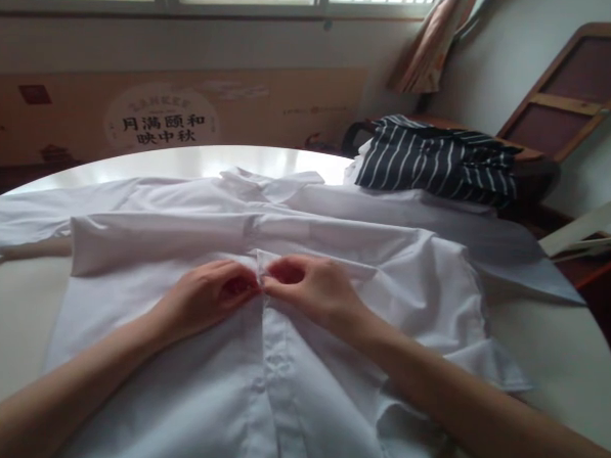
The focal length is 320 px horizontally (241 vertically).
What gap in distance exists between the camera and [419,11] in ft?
4.999

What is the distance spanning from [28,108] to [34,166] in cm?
35.2

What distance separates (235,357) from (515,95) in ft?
6.065

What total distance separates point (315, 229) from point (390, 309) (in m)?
0.133

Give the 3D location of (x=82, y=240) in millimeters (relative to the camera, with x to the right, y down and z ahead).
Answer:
(-261, 19, 338)

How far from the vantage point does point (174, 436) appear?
0.221 metres

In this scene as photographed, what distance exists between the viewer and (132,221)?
36.3 cm

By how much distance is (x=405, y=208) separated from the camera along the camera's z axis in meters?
0.437

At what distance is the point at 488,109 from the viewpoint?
167.4 cm

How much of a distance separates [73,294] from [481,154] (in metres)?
0.566

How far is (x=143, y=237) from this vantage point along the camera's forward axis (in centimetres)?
36.7

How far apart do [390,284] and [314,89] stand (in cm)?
163.2

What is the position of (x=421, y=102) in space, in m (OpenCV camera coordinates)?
(0.627, -0.939, 1.965)

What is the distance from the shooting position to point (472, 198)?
1.415 ft

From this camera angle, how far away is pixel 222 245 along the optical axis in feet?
1.248

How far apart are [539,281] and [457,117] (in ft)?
5.538

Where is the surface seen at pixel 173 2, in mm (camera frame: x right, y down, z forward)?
(-511, -1166, 1161)

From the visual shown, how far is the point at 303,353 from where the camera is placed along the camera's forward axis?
0.255m
